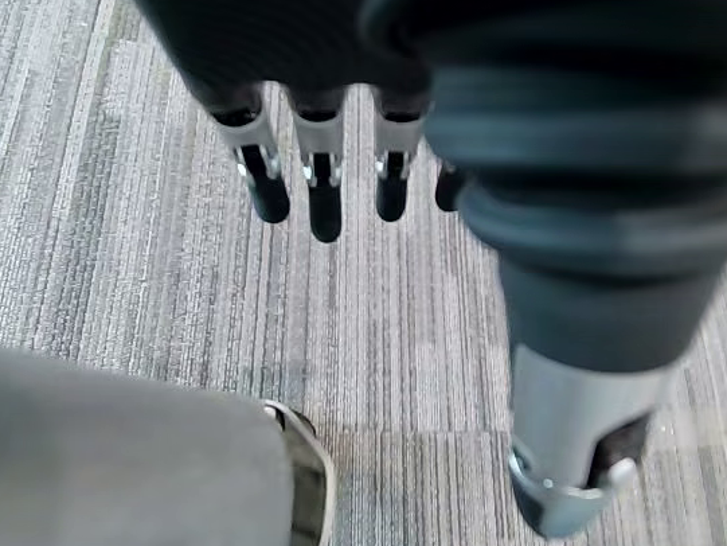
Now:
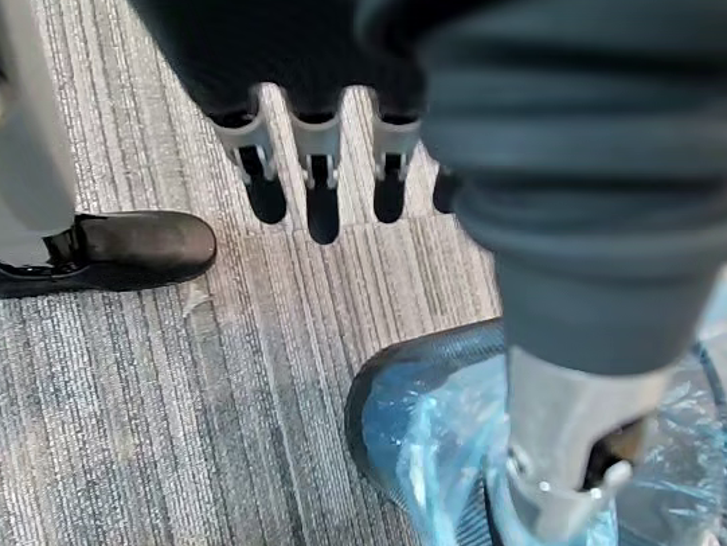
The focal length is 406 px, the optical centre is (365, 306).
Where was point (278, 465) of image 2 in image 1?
out of view
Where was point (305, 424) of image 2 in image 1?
out of view
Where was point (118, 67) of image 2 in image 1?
[277, 286]
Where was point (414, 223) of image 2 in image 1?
[496, 442]
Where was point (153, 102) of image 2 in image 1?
[296, 315]
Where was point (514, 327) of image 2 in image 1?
on the gripper
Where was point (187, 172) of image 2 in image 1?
[307, 375]
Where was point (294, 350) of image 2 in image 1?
out of view
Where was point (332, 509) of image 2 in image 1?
out of view
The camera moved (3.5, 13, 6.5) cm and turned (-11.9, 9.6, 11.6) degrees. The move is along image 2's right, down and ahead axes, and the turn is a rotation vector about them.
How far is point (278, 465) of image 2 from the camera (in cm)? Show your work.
In image 1: out of view, so can't triangulate
Depth by eye ≈ 38.3 cm
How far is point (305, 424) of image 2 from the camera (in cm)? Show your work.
In image 1: out of view, so can't triangulate
Depth by eye ≈ 39.7 cm
